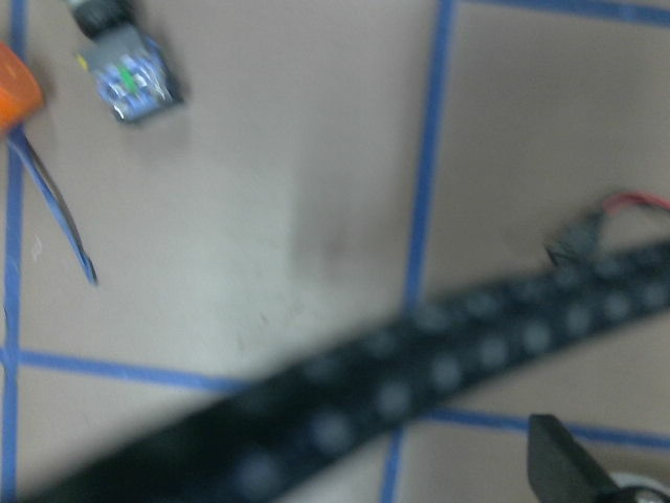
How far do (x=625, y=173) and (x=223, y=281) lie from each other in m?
0.26

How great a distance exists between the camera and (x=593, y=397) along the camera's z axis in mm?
312

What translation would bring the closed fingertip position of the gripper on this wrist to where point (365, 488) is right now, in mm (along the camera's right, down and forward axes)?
(6, 98, 161)

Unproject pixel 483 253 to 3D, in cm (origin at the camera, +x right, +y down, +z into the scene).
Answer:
(9.0, 0.0, 30.1)

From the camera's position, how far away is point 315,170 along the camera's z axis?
0.963 ft

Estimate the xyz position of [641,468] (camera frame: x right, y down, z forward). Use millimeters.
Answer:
(198, 140, 315)

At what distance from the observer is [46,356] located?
306 mm

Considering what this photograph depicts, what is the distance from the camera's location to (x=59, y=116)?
0.945ft

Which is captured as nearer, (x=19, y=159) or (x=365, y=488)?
(x=19, y=159)

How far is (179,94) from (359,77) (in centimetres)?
10.7

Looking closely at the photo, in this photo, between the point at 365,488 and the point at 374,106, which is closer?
the point at 374,106

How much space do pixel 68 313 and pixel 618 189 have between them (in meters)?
0.35

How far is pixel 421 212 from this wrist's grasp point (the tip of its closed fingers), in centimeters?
16.6

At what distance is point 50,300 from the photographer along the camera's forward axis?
30.2 cm

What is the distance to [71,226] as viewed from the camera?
11.68 inches

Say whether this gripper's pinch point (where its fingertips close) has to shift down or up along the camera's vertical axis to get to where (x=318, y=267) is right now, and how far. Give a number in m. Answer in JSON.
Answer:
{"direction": "up", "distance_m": 0.049}

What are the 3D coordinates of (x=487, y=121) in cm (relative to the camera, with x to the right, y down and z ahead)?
(9.1, -8.0, 29.5)

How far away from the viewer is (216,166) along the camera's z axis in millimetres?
292

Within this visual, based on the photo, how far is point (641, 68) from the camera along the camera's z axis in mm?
290

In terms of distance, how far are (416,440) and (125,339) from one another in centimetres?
19.6

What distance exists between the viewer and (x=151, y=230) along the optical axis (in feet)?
0.97

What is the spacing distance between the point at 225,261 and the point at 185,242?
0.03 meters

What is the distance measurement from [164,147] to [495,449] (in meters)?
0.28

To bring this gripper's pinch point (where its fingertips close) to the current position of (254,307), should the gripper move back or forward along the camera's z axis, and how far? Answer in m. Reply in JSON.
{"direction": "forward", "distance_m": 0.141}

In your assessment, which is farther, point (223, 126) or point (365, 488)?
point (365, 488)
